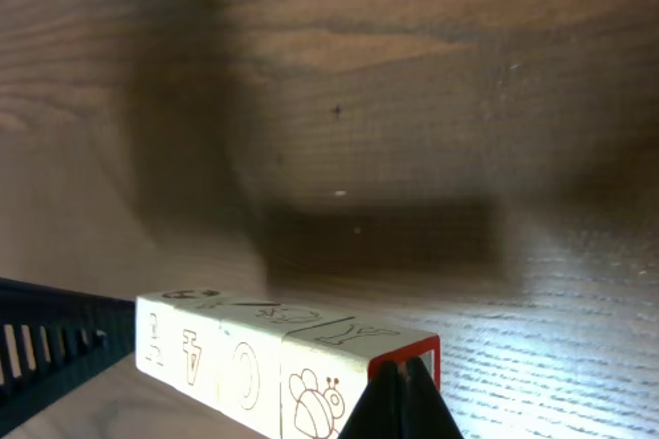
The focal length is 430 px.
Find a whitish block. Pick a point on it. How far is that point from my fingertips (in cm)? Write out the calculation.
Where the fingertips would meet: pixel (389, 395), depth ≈ 9.5 cm
Whitish block: pixel (256, 320), depth ≈ 12.5 cm
Ahead = object depth − fingertip depth = 12.5 − 9.5 = 3.0 cm
Right of the fingertips ≈ -3.9 cm
Down from the fingertips ≈ -1.1 cm
Distance = √(ahead² + right² + down²) = √(3.0² + (-3.9)² + (-1.1)²) = 5.0 cm
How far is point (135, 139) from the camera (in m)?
0.254
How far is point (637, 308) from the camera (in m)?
0.134
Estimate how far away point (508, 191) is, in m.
0.150
